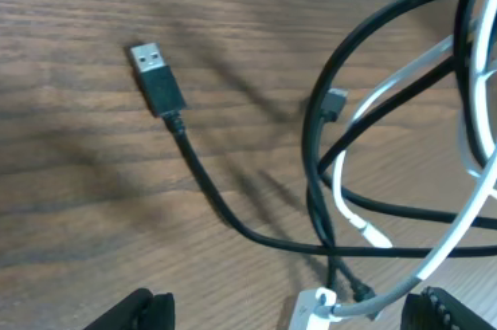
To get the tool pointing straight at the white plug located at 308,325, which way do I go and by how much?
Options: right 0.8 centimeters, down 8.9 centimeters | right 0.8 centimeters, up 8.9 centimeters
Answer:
right 0.8 centimeters, down 8.9 centimeters
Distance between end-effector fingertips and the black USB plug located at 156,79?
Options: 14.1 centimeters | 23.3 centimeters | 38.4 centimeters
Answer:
14.1 centimeters
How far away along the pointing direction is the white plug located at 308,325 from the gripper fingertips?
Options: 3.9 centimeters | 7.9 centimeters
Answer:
7.9 centimeters
